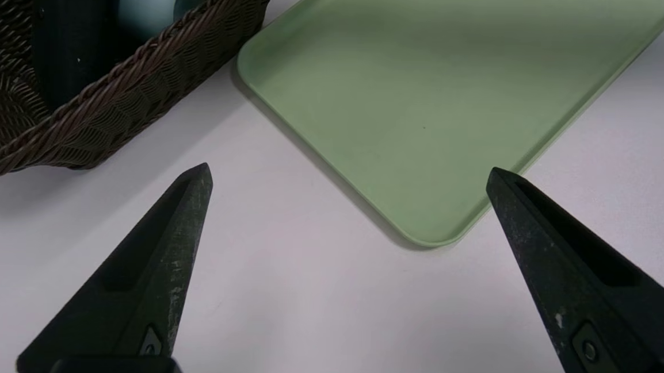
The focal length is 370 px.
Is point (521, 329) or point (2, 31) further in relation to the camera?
point (2, 31)

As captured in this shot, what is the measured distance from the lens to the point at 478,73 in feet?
1.16

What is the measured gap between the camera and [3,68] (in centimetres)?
33.9

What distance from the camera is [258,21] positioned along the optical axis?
1.152 ft

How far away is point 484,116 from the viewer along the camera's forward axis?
338 millimetres

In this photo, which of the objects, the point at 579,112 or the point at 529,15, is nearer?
the point at 579,112

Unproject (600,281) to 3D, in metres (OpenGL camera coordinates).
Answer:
(0.055, -0.020, -0.077)

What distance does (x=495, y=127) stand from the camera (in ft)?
1.10

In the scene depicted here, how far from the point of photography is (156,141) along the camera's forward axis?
13.46 inches

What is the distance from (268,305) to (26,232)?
228mm

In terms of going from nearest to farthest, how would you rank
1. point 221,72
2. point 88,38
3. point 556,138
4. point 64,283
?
point 88,38 → point 64,283 → point 556,138 → point 221,72

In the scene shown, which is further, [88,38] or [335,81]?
[335,81]

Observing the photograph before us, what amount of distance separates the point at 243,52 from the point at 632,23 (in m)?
0.38

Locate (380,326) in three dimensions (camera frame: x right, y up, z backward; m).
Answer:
(0.037, -0.108, -0.284)

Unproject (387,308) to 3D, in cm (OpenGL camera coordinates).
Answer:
(4.3, -9.5, -28.8)

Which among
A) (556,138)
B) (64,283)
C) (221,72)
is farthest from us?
(221,72)

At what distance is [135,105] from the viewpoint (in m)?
0.30

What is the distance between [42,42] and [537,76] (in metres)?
0.42

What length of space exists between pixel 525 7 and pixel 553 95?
0.10 meters

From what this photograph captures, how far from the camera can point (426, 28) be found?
0.37 metres

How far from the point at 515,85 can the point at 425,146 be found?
107mm

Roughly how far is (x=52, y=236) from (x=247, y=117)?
20.1 cm

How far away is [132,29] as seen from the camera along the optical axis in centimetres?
30.8
